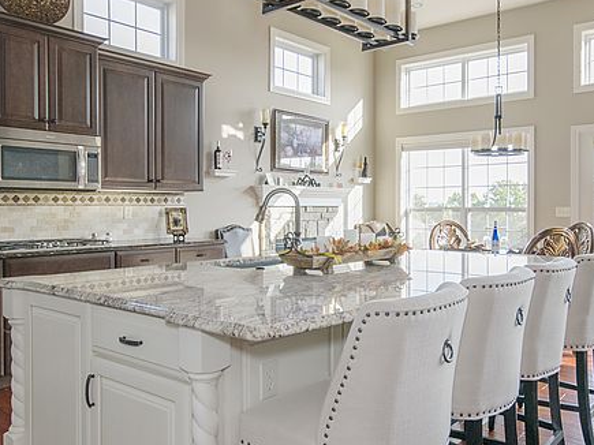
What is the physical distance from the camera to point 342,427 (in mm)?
1410

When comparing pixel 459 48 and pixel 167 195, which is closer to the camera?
pixel 167 195

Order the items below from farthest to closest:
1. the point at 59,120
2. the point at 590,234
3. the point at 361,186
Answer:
1. the point at 361,186
2. the point at 590,234
3. the point at 59,120

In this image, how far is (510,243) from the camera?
23.7 ft

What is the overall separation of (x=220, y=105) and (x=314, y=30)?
1934 mm

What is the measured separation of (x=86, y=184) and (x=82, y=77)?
0.80 m

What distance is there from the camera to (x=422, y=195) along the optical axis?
8.14 m

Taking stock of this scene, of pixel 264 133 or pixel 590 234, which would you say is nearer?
pixel 590 234

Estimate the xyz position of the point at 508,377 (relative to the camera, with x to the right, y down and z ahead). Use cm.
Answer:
(73, 53, 190)

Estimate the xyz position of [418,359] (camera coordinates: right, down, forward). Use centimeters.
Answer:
(30, 34, 140)

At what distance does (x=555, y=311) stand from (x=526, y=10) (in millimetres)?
5976

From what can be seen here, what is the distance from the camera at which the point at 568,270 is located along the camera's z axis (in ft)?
7.43

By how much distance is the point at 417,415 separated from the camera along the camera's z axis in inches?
56.8

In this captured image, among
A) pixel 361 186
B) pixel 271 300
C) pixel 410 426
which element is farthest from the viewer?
pixel 361 186

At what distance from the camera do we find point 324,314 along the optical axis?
153cm

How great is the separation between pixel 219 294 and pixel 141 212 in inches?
153

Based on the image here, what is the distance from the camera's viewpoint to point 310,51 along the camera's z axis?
754 cm

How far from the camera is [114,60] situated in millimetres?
5016

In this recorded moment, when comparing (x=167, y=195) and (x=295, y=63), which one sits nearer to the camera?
(x=167, y=195)

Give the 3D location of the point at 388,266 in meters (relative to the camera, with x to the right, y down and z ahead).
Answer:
(0.46, 0.23, 2.89)

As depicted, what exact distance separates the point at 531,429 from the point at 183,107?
4.34m

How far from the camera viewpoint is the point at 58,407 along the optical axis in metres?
2.20

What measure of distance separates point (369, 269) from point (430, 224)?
18.2ft
